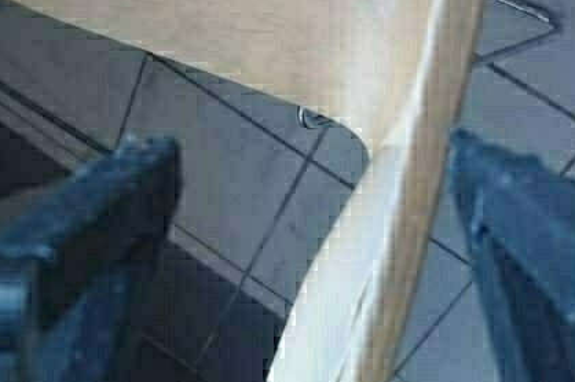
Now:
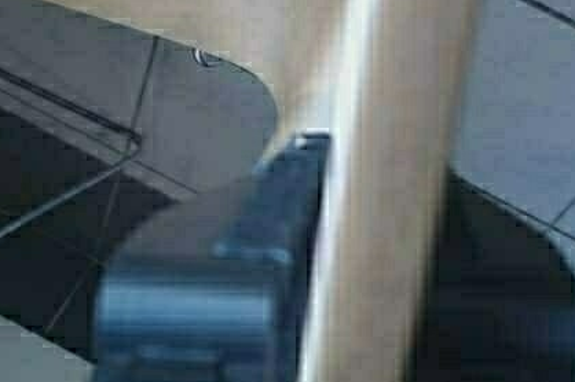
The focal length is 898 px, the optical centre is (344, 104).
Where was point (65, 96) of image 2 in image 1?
[61, 117]
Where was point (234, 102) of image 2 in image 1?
[210, 129]
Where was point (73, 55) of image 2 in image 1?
[71, 77]
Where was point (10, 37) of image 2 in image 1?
[18, 58]
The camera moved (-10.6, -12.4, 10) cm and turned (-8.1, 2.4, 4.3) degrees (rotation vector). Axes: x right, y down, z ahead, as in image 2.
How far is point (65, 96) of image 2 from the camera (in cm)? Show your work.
Match in image 1: (61, 117)
Lens distortion: small
Without the rotation = (61, 117) rotated by (8.1, -2.4, -4.3) degrees = (14, 12)
Shift in y = 12 - 96 = -84 px
Pixels from centre = 12 - 104 = -92 px
Depth = (focal length · move down - pixels from centre · move ahead) / shift = (898 · (-12.4) - (-92) · 10) / (-84) = (-11135.2 - (-920)) / (-84) = -10215.2 / (-84) = 121.6 cm
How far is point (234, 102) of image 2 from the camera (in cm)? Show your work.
Match in image 1: (210, 129)
Lens distortion: small
Without the rotation = (210, 129) rotated by (8.1, -2.4, -4.3) degrees = (168, 13)
Shift in y = 13 - 102 = -89 px
Pixels from centre = 13 - 104 = -91 px
Depth = (focal length · move down - pixels from centre · move ahead) / shift = (898 · (-12.4) - (-91) · 10) / (-89) = (-11135.2 - (-910)) / (-89) = -10225.2 / (-89) = 114.9 cm
